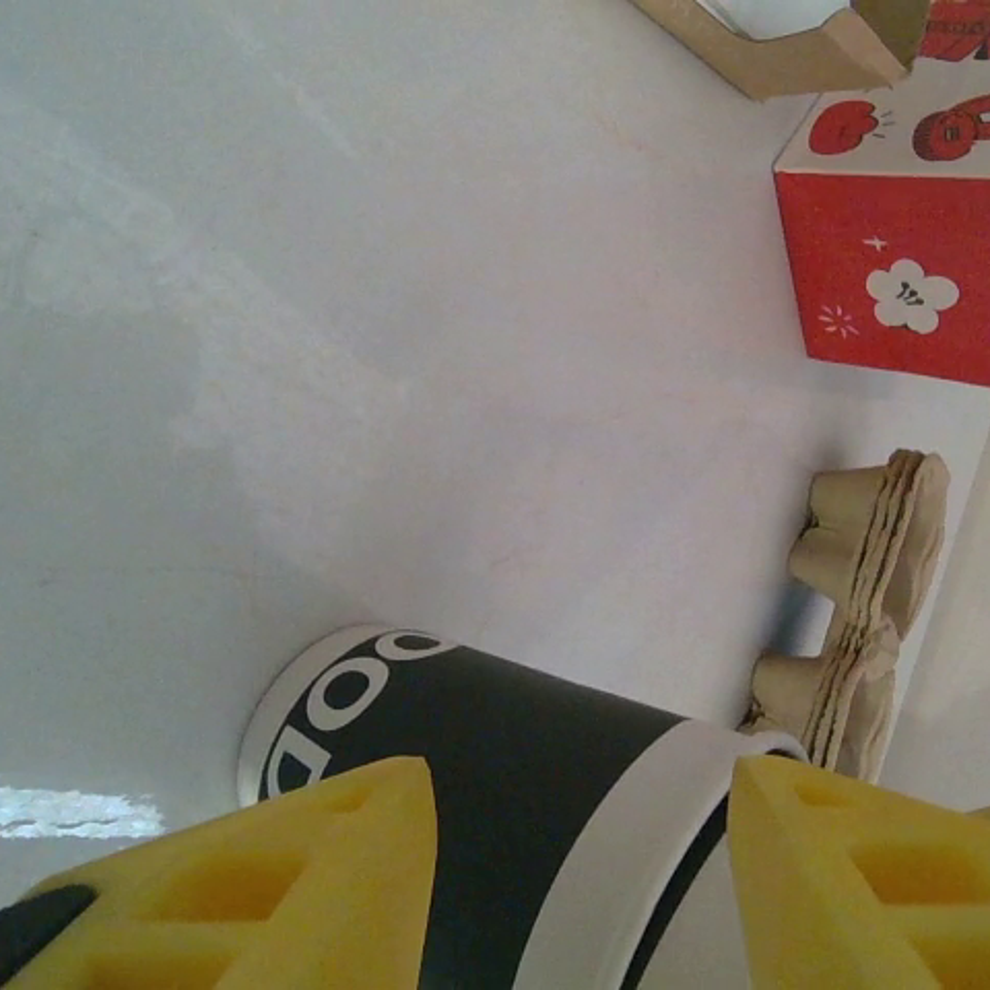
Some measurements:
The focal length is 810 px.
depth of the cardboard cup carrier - 12 centimeters
